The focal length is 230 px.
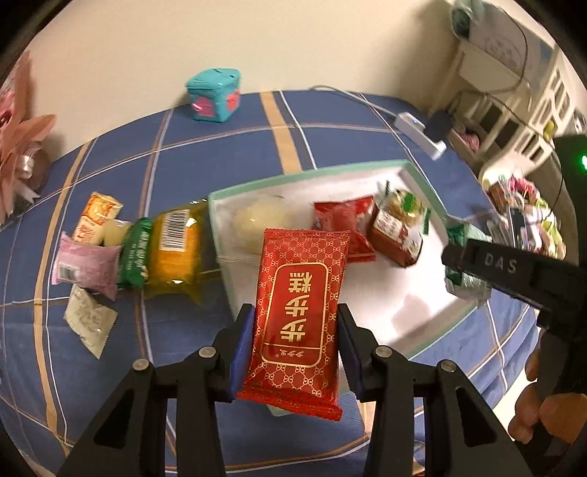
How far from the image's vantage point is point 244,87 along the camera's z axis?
0.38m

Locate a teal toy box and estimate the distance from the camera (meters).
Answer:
[215,95], 0.283 meters

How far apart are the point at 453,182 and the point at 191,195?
452 millimetres

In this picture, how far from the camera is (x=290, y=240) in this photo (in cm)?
12.9

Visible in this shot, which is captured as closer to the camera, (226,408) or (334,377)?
(334,377)

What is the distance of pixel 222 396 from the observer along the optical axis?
0.208 ft

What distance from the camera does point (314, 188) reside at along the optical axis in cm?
28.0

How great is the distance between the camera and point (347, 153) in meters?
0.32

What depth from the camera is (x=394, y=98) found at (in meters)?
0.47

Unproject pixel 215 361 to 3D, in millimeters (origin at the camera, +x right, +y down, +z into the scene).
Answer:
(-28, 39, 70)

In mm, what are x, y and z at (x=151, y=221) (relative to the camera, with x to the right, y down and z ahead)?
(-157, -34, 213)

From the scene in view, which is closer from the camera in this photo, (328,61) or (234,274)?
(234,274)

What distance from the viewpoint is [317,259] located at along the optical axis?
0.395 feet

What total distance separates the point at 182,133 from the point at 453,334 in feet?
1.67

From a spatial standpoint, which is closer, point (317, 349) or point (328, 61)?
point (317, 349)

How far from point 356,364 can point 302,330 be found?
0.116 ft

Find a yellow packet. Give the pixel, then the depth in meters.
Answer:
(176, 250), 0.192 meters

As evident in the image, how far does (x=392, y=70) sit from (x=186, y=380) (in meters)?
0.66

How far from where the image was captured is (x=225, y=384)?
64 millimetres
